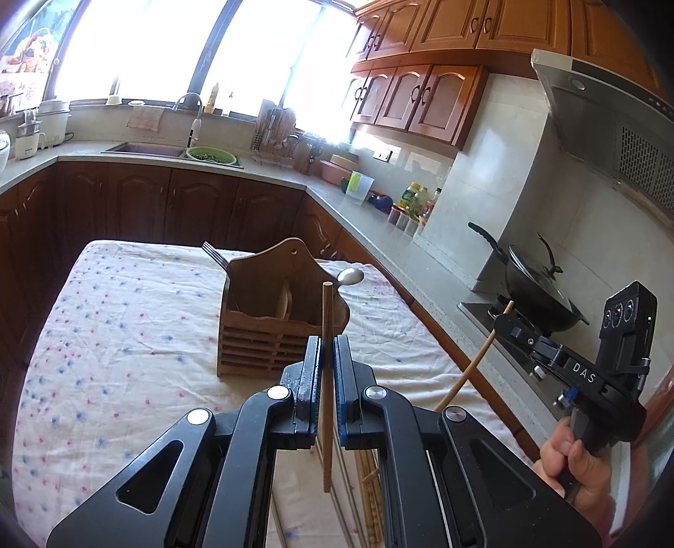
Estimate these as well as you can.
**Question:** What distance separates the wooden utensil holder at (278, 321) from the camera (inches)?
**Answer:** 11.0 inches, roughly.

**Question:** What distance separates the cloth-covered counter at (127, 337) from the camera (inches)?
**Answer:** 11.3 inches, roughly.

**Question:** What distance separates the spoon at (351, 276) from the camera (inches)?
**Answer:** 13.2 inches, roughly.

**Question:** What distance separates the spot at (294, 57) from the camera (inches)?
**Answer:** 56.6 inches, roughly.

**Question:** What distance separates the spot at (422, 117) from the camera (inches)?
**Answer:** 38.6 inches, roughly.

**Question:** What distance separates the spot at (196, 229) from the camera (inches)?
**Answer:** 48.7 inches, roughly.

